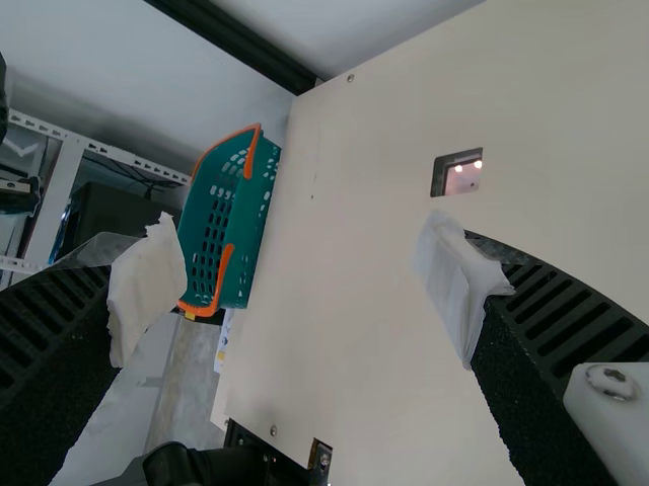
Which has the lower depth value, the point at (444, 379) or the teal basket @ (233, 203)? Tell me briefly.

The point at (444, 379), I think.

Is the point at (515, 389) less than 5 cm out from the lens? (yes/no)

no

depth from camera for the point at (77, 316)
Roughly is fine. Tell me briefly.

Estimated at 8 cm.

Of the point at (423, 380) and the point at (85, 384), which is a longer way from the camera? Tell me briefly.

The farther one is the point at (423, 380).

